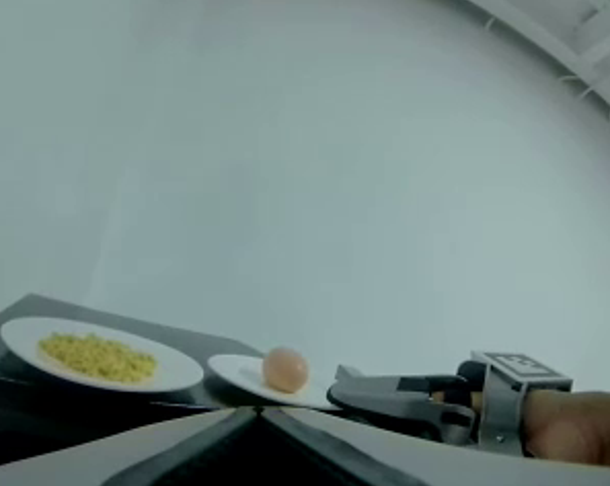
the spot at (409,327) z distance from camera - 1.050 m.
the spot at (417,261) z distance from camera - 1.087 m.
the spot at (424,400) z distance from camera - 0.215 m.
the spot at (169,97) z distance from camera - 0.940 m.
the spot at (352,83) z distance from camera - 1.119 m.
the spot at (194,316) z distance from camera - 0.878 m.
